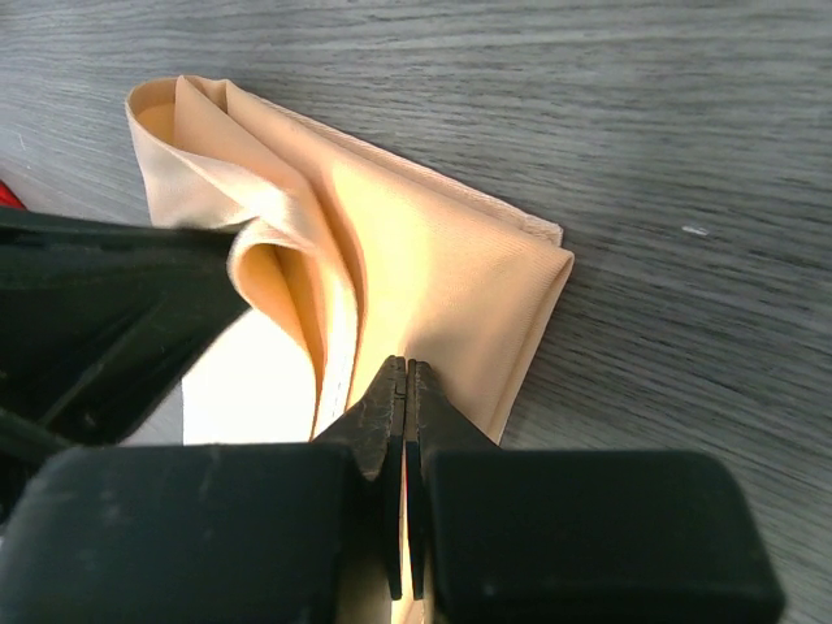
Question: What's the sideways correction so the jaws line up with the cloth @ (x=368, y=259)?
Answer: Left: 1.1 cm

Question: Along the gripper's forward direction, how far do the fingertips have left to the cloth @ (x=368, y=259)?
Answer: 2.1 cm

